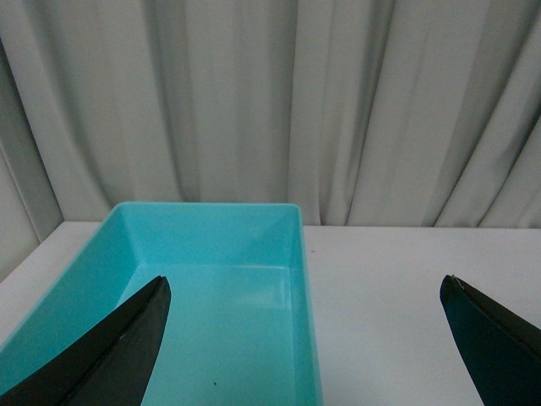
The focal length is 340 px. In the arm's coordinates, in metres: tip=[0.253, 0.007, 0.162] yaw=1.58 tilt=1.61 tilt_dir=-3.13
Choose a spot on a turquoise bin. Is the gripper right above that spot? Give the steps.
Turquoise bin: at (239, 342)
Spot straight below the gripper: below the picture
Offset right in the picture ≈ -0.037 m
Offset up in the picture ≈ 0.185 m
Picture right, in the arm's axes = (cos(yaw), sin(yaw)) = (cos(1.58), sin(1.58)) = (-0.009, 1.000)
Picture up, in the arm's axes = (-sin(yaw), cos(yaw)) = (-1.000, -0.009)
Move = offset right * picture right + offset up * picture up = -0.037 * (-0.009, 1.000) + 0.185 * (-1.000, -0.009) = (-0.185, -0.039) m
Goal = tip + move = (0.253, 0.007) + (-0.185, -0.039) = (0.068, -0.032) m
Distance to move = sqrt((-0.185)^2 + (-0.039)^2) = 0.189 m
Lined up (within 0.02 m)? 0.189 >= 0.02, so no
